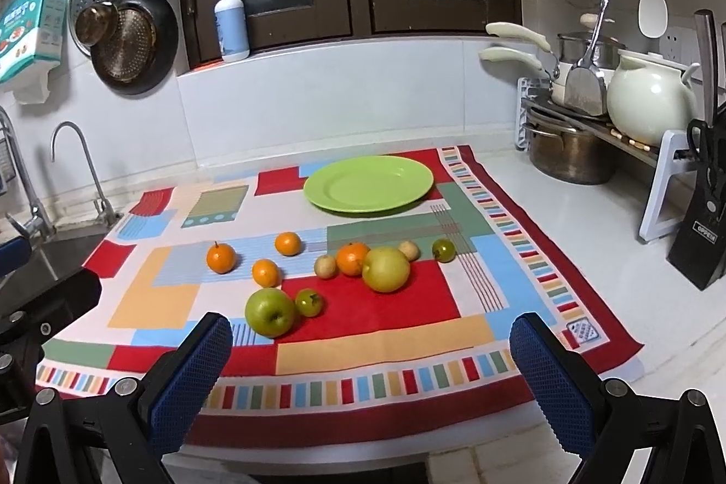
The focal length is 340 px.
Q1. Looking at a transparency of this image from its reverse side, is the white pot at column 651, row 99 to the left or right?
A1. left

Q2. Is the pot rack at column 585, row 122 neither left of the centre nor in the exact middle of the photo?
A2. yes

